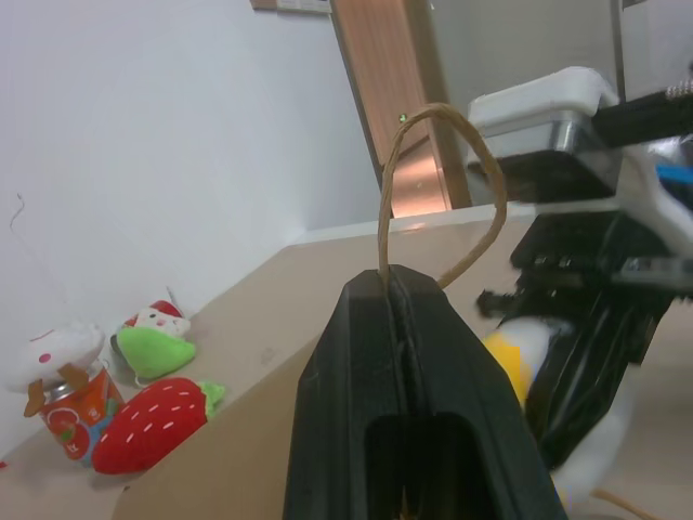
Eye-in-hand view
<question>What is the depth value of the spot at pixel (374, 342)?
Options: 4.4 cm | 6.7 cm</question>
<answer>6.7 cm</answer>
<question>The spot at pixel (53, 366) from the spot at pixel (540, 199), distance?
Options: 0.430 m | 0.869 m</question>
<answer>0.430 m</answer>
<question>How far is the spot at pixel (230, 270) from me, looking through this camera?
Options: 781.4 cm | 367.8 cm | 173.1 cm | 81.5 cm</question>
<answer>81.5 cm</answer>
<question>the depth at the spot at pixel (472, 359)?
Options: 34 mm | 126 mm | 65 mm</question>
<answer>65 mm</answer>
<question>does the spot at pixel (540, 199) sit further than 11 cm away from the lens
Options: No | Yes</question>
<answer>Yes</answer>
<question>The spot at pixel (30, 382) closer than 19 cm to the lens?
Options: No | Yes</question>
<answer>No</answer>
